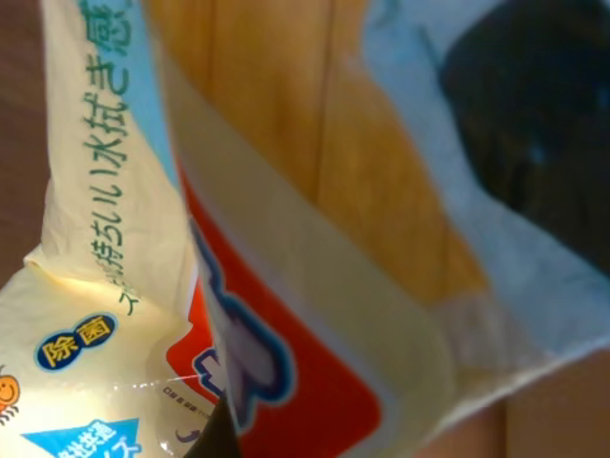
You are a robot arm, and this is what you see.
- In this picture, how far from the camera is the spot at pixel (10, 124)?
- about 41.5cm
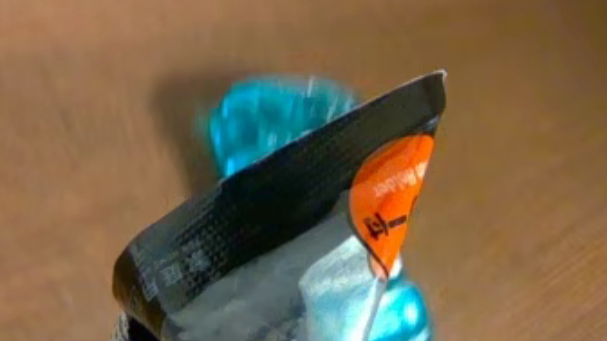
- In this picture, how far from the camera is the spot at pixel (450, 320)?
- about 31.9cm
